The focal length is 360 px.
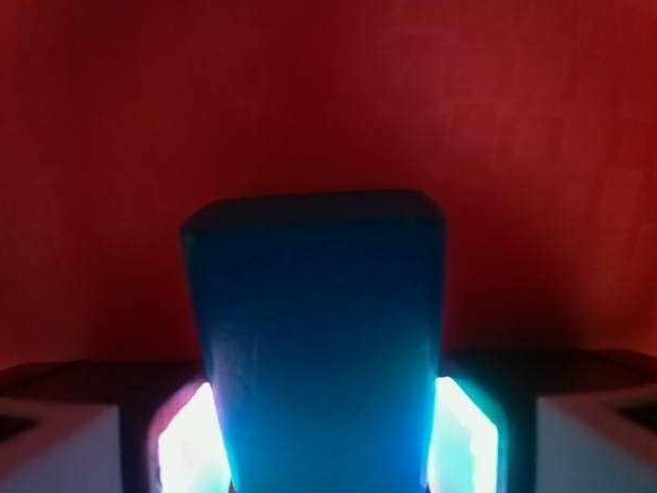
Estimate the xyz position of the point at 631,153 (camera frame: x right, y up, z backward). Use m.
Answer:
(0.060, 0.018, -0.066)

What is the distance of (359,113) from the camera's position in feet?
0.208

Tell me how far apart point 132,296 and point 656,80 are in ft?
0.374

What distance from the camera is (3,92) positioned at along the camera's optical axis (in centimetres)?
6.0

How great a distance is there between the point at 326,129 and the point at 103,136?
0.042 meters

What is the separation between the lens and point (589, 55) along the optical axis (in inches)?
2.39

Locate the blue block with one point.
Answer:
[315,334]

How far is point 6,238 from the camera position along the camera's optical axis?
6.9cm

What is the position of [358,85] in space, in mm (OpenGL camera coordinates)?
(5, 28, -62)

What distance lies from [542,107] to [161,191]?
0.073m

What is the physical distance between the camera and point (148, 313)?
0.075m

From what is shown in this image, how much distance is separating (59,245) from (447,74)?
3.30 inches

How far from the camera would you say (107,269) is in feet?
0.236

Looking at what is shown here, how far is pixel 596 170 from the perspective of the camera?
0.220 feet

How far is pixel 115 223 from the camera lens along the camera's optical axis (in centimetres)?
6.9
